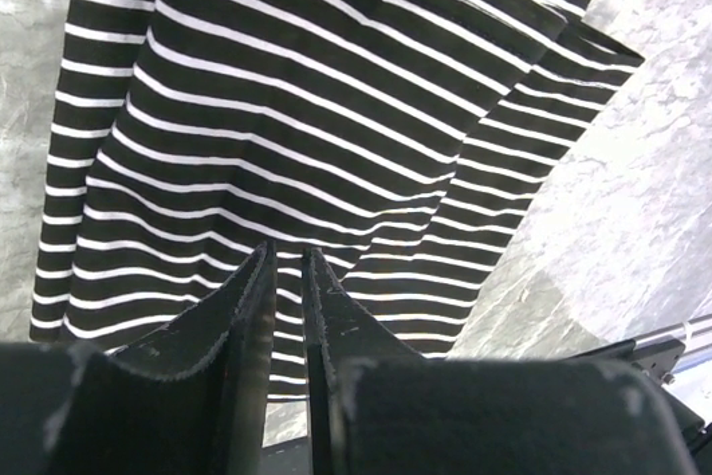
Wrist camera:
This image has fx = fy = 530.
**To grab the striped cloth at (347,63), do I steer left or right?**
Right.

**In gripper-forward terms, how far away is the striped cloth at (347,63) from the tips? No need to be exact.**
60 mm.

